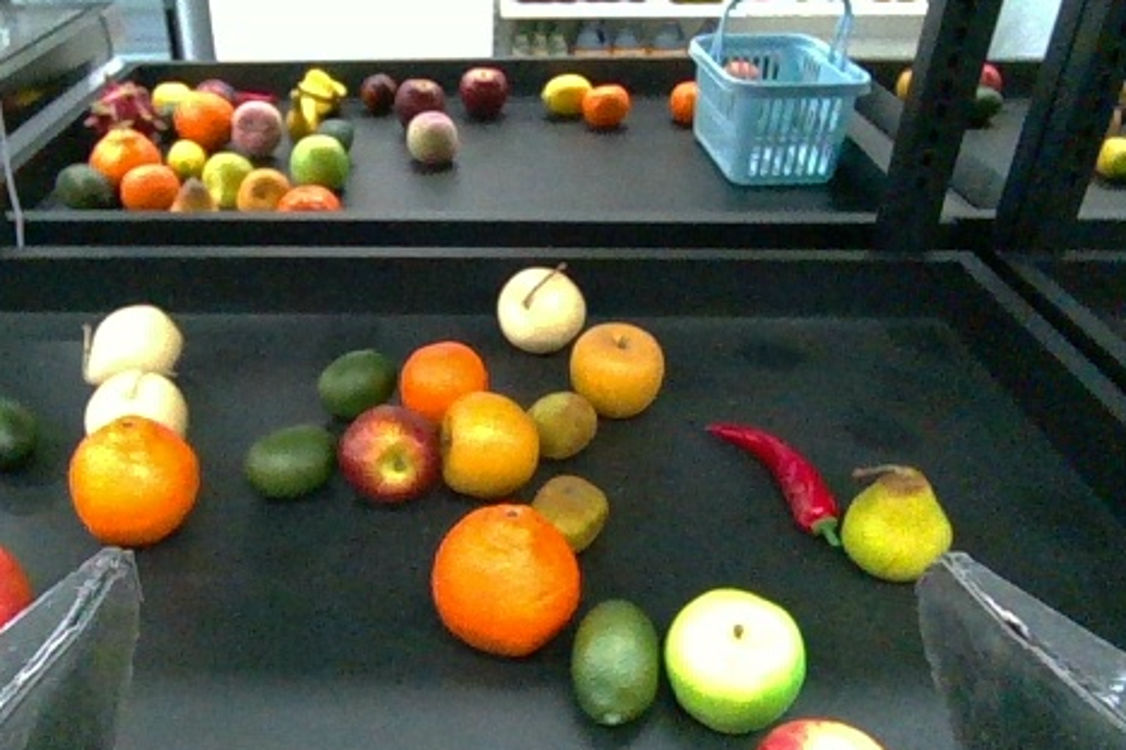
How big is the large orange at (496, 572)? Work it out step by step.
Actual size ≈ 9.7 cm
Endpoints: (452, 528), (557, 634)
Size in the image = √((557 − 452)² + (634 − 528)²) = 149 px
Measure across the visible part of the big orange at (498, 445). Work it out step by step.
Actual size ≈ 7.7 cm
Endpoints: (441, 445), (537, 445)
Size in the image = 537 − 441 = 96 px
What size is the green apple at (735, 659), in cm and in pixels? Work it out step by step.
Actual size ≈ 8.6 cm
Endpoints: (735, 590), (735, 731)
Size in the image = 731 − 590 = 141 px
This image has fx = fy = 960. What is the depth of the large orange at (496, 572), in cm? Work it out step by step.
Distance = focal length × actual size / size in the image = 960 × 9.7 / 149 = 62.5 cm
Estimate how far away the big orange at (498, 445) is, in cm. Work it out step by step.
Distance = focal length × actual size / size in the image = 960 × 7.7 / 96 = 77.0 cm
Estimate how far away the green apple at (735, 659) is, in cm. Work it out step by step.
Distance = focal length × actual size / size in the image = 960 × 8.6 / 141 = 58.6 cm
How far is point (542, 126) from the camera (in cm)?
168.1
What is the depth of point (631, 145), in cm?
159.1
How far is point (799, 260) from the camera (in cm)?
103.7
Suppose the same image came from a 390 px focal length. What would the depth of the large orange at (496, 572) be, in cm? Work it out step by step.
Distance = focal length × actual size / size in the image = 390 × 9.7 / 149 = 25.4 cm
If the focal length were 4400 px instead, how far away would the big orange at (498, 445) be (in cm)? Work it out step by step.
Distance = focal length × actual size / size in the image = 4400 × 7.7 / 96 = 352.9 cm
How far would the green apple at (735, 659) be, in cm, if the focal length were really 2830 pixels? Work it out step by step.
Distance = focal length × actual size / size in the image = 2830 × 8.6 / 141 = 172.6 cm
